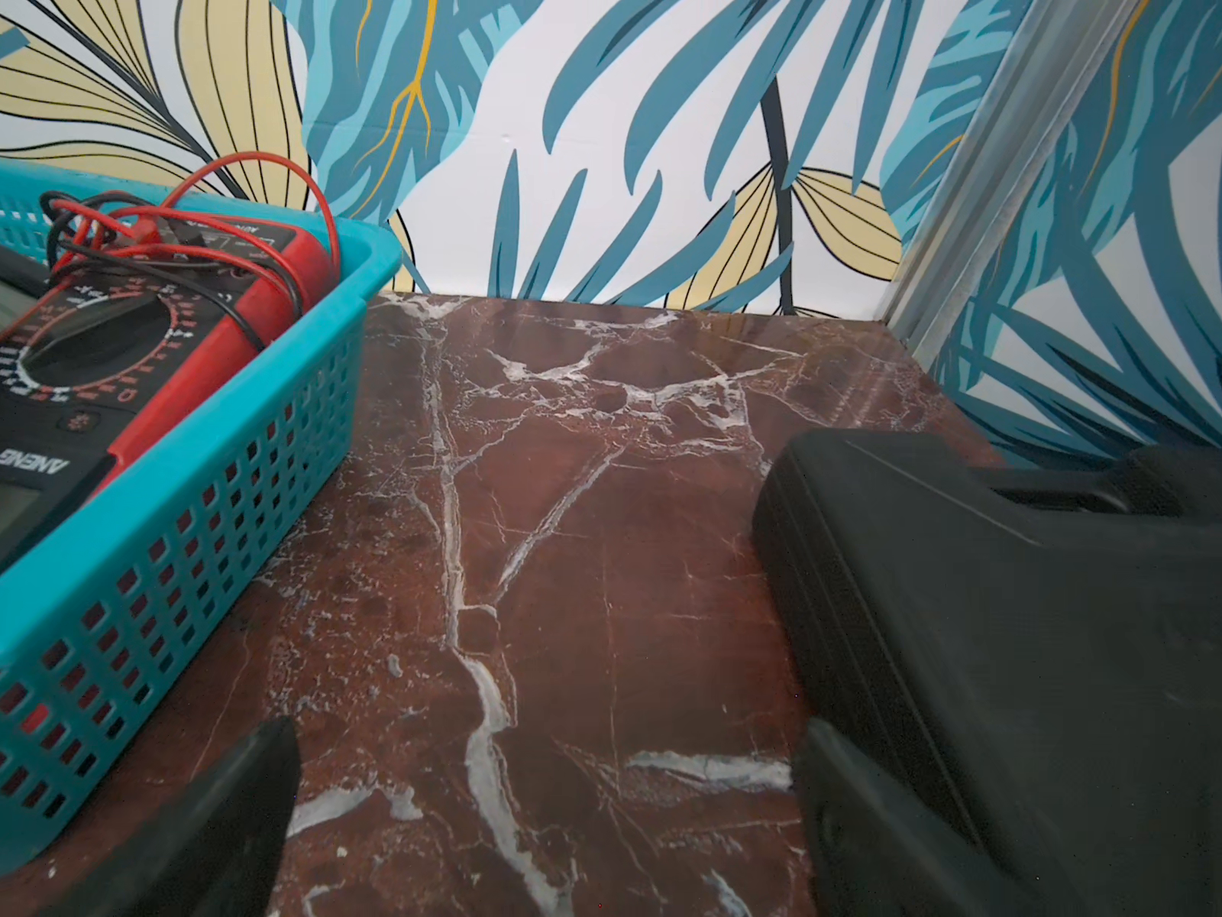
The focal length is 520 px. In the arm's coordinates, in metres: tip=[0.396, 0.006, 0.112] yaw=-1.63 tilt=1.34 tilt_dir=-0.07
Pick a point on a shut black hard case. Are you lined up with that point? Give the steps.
Shut black hard case: pixel (1047, 635)
Where the gripper would land if lowered vertically: (519, 895)
Error right in the picture ≈ 0.156 m
Error up in the picture ≈ 0.048 m
Picture right, in the arm's axes = (cos(yaw), sin(yaw)) = (cos(-1.63), sin(-1.63)) = (-0.059, -0.998)
Picture up, in the arm's axes = (-sin(yaw), cos(yaw)) = (0.998, -0.059)
Move = error right × picture right + error up × picture up = 0.156 × (-0.059, -0.998) + 0.048 × (0.998, -0.059) = (0.039, -0.159) m
Goal = tip + move = (0.396, 0.006) + (0.039, -0.159) = (0.435, -0.153) m
Length of the move = √(0.039² + (-0.159)²) = 0.164 m
Lined up (within 0.02 m)? 0.164 ≥ 0.02, so no
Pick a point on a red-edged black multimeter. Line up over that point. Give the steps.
Red-edged black multimeter: pixel (79, 358)
Where the gripper would land if lowered vertically: (519, 895)
Error right in the picture ≈ -0.153 m
Error up in the picture ≈ 0.107 m
Picture right, in the arm's axes = (cos(yaw), sin(yaw)) = (cos(-1.63), sin(-1.63)) = (-0.059, -0.998)
Picture up, in the arm's axes = (-sin(yaw), cos(yaw)) = (0.998, -0.059)
Move = error right × picture right + error up × picture up = -0.153 × (-0.059, -0.998) + 0.107 × (0.998, -0.059) = (0.116, 0.146) m
Goal = tip + move = (0.396, 0.006) + (0.116, 0.146) = (0.512, 0.152) m
Length of the move = √(0.116² + 0.146²) = 0.186 m
Already lined up (within 0.02 m)? 0.186 ≥ 0.02, so no
